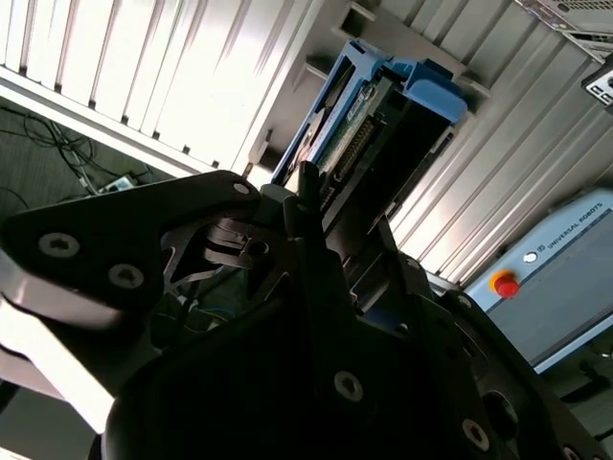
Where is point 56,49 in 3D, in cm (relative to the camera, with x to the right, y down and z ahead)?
(-27.9, -20.0, 41.9)

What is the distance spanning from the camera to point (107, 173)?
1.401m

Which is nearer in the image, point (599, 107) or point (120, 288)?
point (120, 288)

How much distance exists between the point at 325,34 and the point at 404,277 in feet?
1.198

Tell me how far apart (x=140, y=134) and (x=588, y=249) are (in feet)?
1.995

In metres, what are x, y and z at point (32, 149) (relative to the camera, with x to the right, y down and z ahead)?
(-0.985, -0.282, 1.351)

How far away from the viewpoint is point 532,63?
423 mm

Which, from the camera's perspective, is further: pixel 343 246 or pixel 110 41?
pixel 110 41

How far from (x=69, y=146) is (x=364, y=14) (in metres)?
1.339

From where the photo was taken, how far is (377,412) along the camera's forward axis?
0.069 metres

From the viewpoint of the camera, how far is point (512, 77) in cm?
43.0

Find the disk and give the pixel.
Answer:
[383, 125]

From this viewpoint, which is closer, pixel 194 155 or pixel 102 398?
pixel 102 398

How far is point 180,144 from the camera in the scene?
47.6 cm

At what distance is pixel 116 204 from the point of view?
0.276 ft

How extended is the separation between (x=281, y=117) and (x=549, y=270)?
0.423m

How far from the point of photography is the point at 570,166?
484mm

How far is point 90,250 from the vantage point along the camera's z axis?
0.234ft
